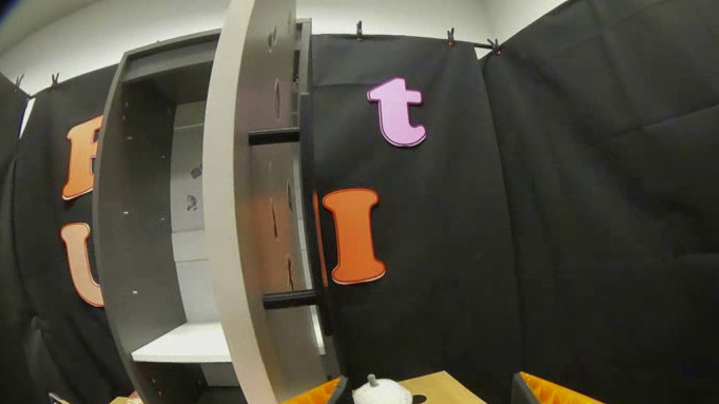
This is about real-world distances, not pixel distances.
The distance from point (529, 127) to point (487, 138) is 178 mm.
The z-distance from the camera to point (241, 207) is 158 mm.
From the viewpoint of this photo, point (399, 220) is 1030 mm away.
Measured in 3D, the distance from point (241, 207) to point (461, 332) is 1023 mm.
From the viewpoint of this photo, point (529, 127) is 1022 mm away.
